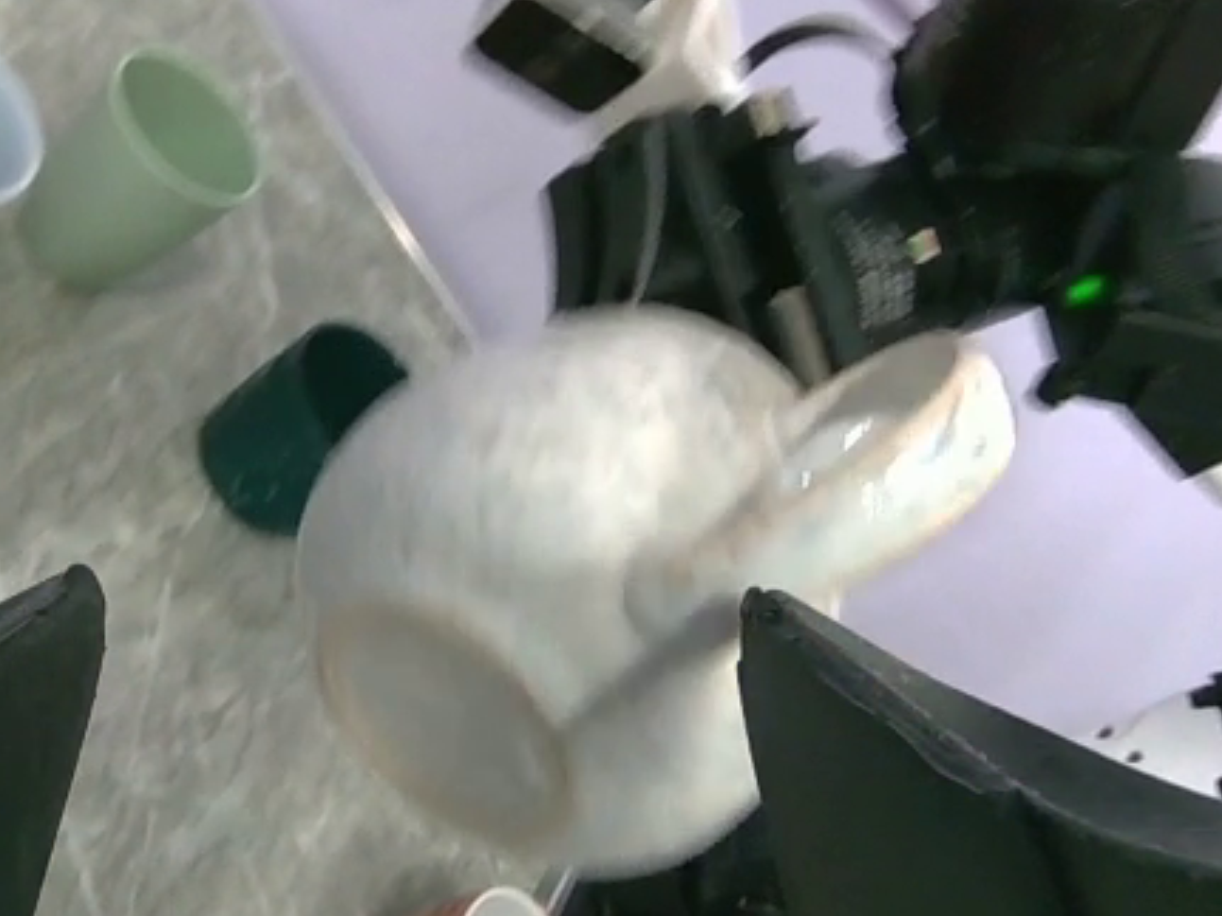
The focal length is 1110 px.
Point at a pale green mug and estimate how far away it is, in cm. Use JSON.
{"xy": [140, 165], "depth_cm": 46.4}
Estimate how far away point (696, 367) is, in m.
0.184
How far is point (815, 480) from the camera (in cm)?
15.5
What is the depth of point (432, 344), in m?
0.760
